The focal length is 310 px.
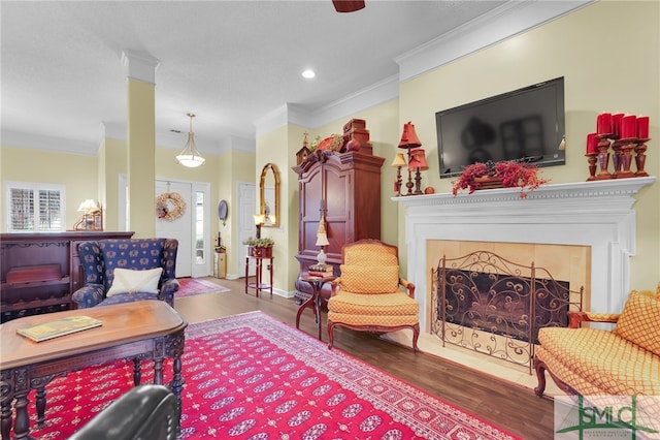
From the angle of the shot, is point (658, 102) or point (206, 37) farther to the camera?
point (206, 37)

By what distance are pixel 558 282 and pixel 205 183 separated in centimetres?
668

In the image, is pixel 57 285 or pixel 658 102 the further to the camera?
pixel 57 285

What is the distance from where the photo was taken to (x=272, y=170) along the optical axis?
5.35m

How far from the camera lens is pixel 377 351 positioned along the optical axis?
2834 millimetres

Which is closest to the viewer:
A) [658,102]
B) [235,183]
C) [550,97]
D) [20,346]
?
[20,346]

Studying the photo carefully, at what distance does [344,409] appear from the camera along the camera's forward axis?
1.92 m

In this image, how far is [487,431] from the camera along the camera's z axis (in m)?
1.72

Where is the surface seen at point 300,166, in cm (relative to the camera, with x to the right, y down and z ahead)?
(-44, -80, 461)

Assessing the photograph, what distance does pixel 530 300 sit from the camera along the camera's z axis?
255 centimetres

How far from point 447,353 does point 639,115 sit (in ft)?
7.55

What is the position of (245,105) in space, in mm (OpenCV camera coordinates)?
(-1360, -1844, 4969)

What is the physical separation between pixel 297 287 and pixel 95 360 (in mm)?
2982

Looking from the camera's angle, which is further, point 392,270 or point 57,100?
point 57,100

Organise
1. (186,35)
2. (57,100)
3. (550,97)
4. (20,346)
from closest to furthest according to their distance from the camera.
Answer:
(20,346), (550,97), (186,35), (57,100)

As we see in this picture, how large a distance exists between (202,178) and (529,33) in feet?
21.0

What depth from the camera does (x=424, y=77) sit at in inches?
132

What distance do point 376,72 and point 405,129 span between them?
116cm

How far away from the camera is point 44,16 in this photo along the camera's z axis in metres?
2.81

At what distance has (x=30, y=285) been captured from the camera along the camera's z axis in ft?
11.0

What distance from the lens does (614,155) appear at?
2.12 meters

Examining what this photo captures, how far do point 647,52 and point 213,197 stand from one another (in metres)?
7.03

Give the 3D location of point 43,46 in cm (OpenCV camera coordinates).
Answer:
(-306, -185, 329)
